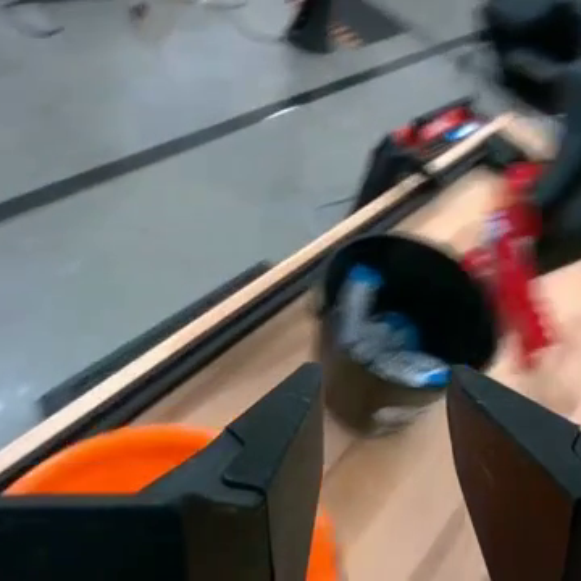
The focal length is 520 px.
Toward which side of the frame must the orange bucket at pixel [112, 465] be moved to get to the black bucket at pixel [430, 291]? Say left or right.
Right

Say whether the black bucket at pixel [430, 291] appears up or down from the orange bucket at pixel [112, 465] in the image.
Up

Picture the gripper moving 7 centimeters forward the way it points: would its fingertips end up past the orange bucket at pixel [112, 465]? Answer yes or no.
No

to bring the black bucket at pixel [430, 291] to the orange bucket at pixel [112, 465], closer to camera or farther from camera?
Closer

